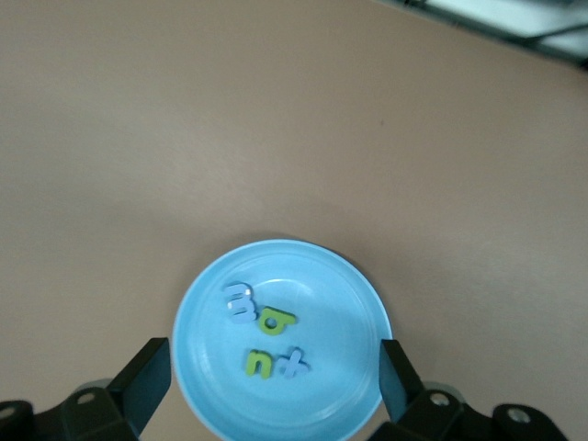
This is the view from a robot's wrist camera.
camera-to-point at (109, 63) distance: 0.348 meters.
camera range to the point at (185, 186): 0.347 meters.
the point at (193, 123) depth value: 0.346 meters.
